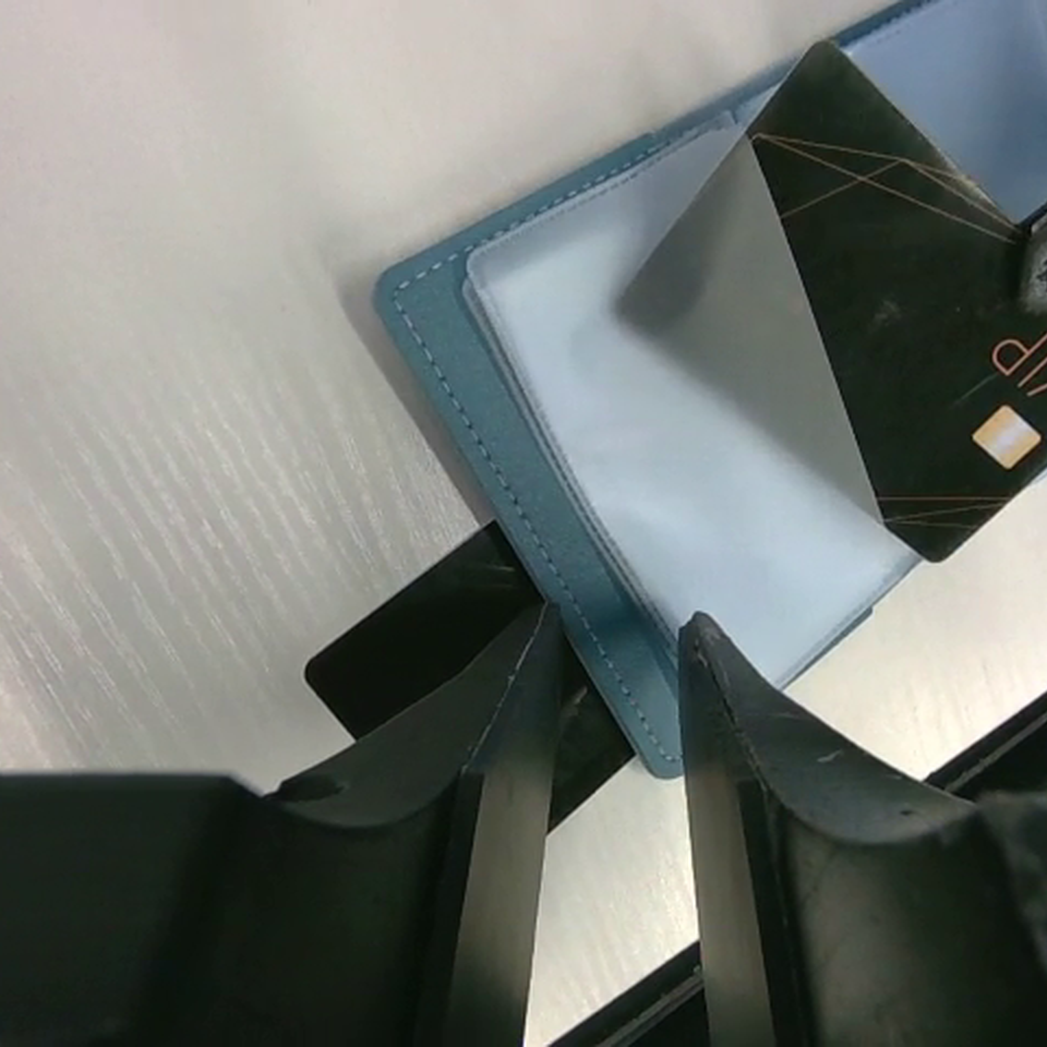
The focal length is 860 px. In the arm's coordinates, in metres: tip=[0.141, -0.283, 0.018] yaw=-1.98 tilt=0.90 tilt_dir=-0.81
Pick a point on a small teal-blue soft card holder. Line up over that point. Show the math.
Small teal-blue soft card holder: pixel (651, 511)
Going straight down, the gripper lands at: (600, 630)
Offset right in the image ≈ 0.009 m
Offset up in the image ≈ 0.021 m
Image right, in the arm's axes = (cos(yaw), sin(yaw)) = (cos(-1.98), sin(-1.98)) = (-0.398, -0.917)
Image up, in the arm's axes = (-sin(yaw), cos(yaw)) = (0.917, -0.398)
Move = offset right × image right + offset up × image up = 0.009 × (-0.398, -0.917) + 0.021 × (0.917, -0.398) = (0.016, -0.017) m
Goal = tip + move = (0.141, -0.283) + (0.016, -0.017) = (0.157, -0.300) m
Length of the move = √(0.016² + (-0.017)²) = 0.023 m
Already lined up (within 0.02 m)? 0.023 ≥ 0.02, so no
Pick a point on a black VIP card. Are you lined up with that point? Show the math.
Black VIP card: pixel (971, 391)
Going straight down, the gripper lands at: (600, 630)
Offset right in the image ≈ 0.061 m
Offset up in the image ≈ 0.043 m
Image right, in the arm's axes = (cos(yaw), sin(yaw)) = (cos(-1.98), sin(-1.98)) = (-0.398, -0.917)
Image up, in the arm's axes = (-sin(yaw), cos(yaw)) = (0.917, -0.398)
Move = offset right × image right + offset up × image up = 0.061 × (-0.398, -0.917) + 0.043 × (0.917, -0.398) = (0.015, -0.073) m
Goal = tip + move = (0.141, -0.283) + (0.015, -0.073) = (0.156, -0.356) m
Length of the move = √(0.015² + (-0.073)²) = 0.075 m
Lined up (within 0.02 m)? 0.075 ≥ 0.02, so no
